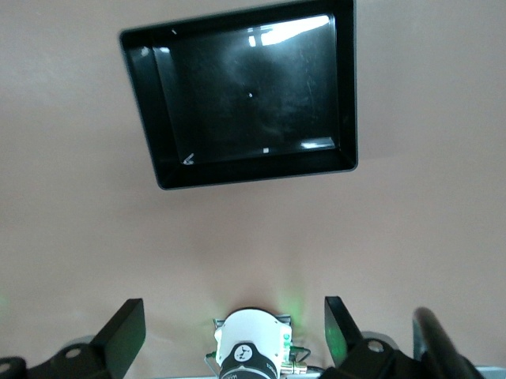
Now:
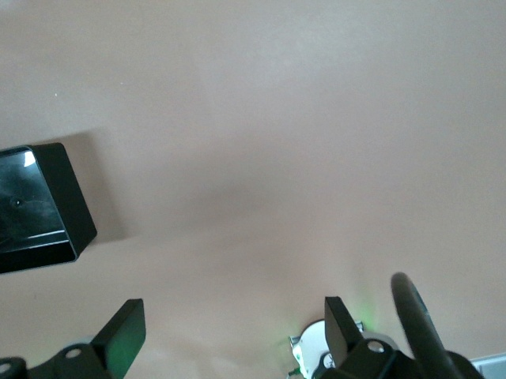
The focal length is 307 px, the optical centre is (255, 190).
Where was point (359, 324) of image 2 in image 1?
[287, 317]
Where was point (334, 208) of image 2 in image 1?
[272, 194]
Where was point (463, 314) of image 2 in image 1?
[396, 323]
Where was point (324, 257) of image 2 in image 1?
[257, 245]
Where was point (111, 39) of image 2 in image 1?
out of view
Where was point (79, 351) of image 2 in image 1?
on the gripper
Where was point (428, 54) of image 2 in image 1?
[399, 33]
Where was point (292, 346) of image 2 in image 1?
[216, 328]
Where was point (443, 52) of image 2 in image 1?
[416, 33]
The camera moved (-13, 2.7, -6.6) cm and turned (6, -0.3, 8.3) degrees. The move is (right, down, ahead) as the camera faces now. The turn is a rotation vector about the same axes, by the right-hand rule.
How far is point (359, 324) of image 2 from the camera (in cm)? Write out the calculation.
Same point in image 1: (287, 317)
Lens distortion: small
Without the rotation = (287, 317) rotated by (-6, 0.3, -8.3) degrees = (312, 350)
Parallax in x = 312 - 359 = -47 px
Pixels from centre = 312 - 255 = 57 px
Depth = (focal length * move right - pixels from centre * move ahead) / parallax = (307 * (-13) - 57 * (-6.6)) / (-47) = (-3991 - (-376.2)) / (-47) = -3614.8 / (-47) = 76.9 cm
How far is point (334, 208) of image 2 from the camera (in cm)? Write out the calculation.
Same point in image 1: (272, 194)
Lens distortion: small
Without the rotation = (272, 194) rotated by (-6, 0.3, -8.3) degrees = (276, 224)
Parallax in x = 276 - 334 = -58 px
Pixels from centre = 276 - 255 = 21 px
Depth = (focal length * move right - pixels from centre * move ahead) / parallax = (307 * (-13) - 21 * (-6.6)) / (-58) = (-3991 - (-138.6)) / (-58) = -3852.4 / (-58) = 66.4 cm
